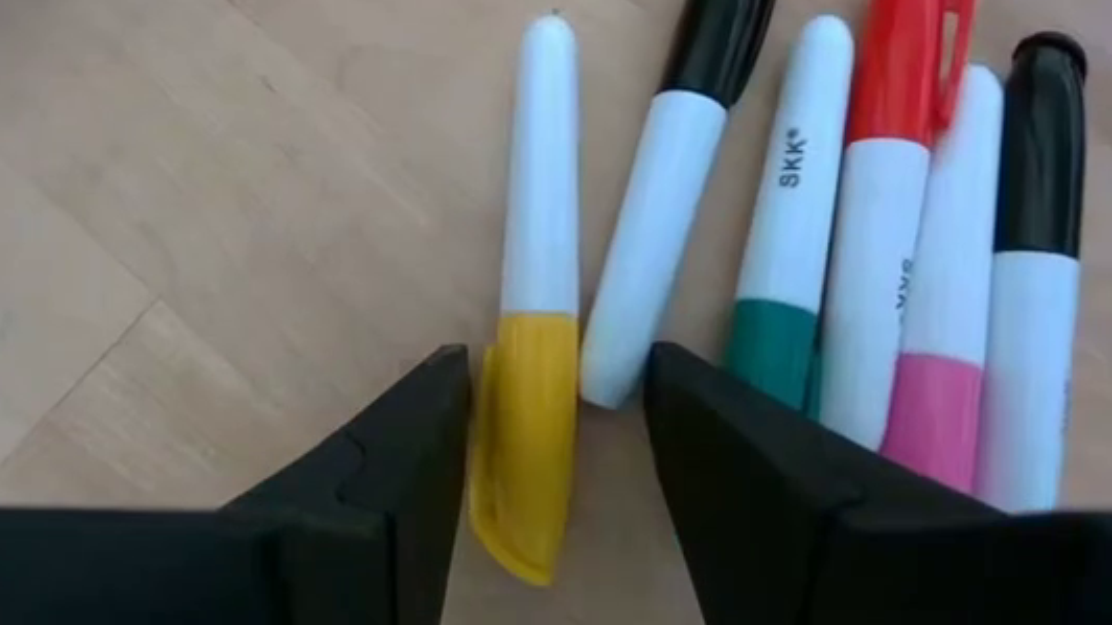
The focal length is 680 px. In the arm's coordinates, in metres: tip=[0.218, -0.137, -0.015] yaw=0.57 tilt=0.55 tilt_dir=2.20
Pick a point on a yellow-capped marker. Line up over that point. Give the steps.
Yellow-capped marker: at (525, 345)
Spot straight below the gripper: (552, 371)
Offset right in the picture ≈ -0.005 m
Offset up in the picture ≈ 0.003 m
Picture right, in the arm's axes = (cos(yaw), sin(yaw)) = (cos(0.57), sin(0.57)) = (0.842, 0.540)
Picture up, in the arm's axes = (-sin(yaw), cos(yaw)) = (-0.540, 0.842)
Move = offset right * picture right + offset up * picture up = -0.005 * (0.842, 0.540) + 0.003 * (-0.540, 0.842) = (-0.006, 0.000) m
Goal = tip + move = (0.218, -0.137) + (-0.006, 0.000) = (0.212, -0.137) m
Distance to move = sqrt((-0.006)^2 + 0.000^2) = 0.006 m
Lined up to begin with (within 0.02 m)? 0.006 < 0.02, so yes
